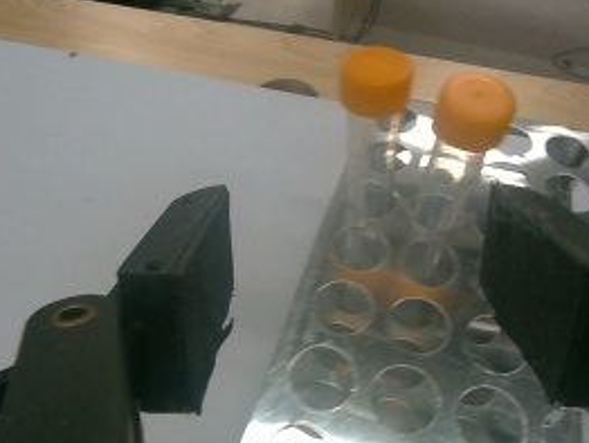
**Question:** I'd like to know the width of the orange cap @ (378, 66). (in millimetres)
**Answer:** 19 mm.

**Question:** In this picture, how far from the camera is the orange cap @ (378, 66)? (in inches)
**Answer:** 5.4 in.

